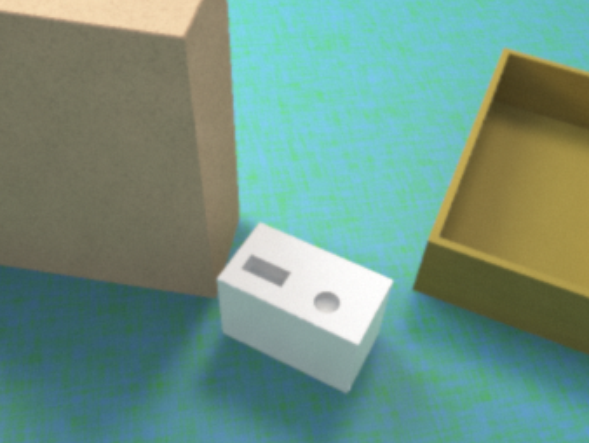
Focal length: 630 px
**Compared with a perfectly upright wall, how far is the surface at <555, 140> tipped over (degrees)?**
90°.

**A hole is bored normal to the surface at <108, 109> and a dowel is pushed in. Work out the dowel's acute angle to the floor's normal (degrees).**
90°.

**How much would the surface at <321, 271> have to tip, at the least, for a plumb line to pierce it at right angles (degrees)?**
0°.

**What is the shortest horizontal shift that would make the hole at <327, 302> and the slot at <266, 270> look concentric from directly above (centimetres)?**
4 centimetres.

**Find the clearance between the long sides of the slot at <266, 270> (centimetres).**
1 centimetre.

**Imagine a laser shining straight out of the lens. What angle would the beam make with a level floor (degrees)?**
50°.

